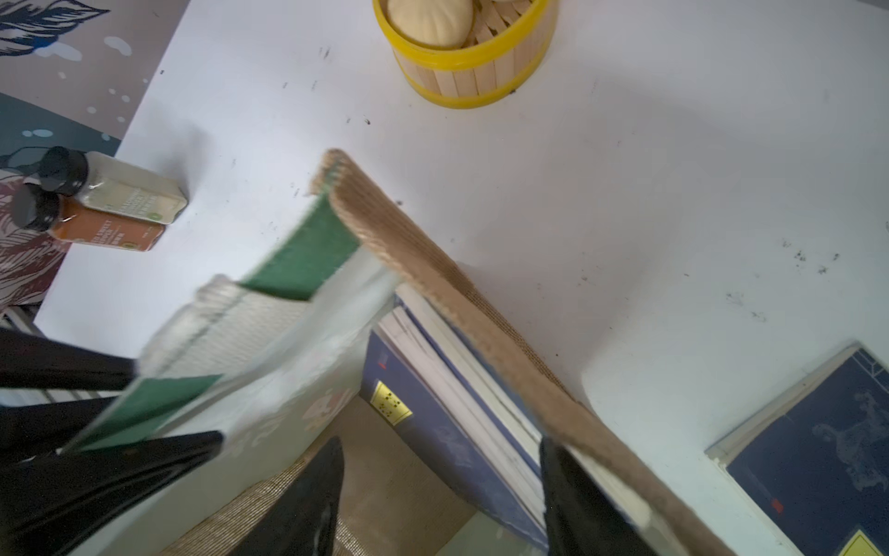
If a strip of tape covers one side edge of the picture far enough to hide the bamboo steamer but not the navy book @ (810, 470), which edge is it on: right or left? Return JSON.

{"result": "left"}

Sweeping across the picture rightward, which of the navy book or the bamboo steamer gets touched last? Return JSON.

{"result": "the navy book"}

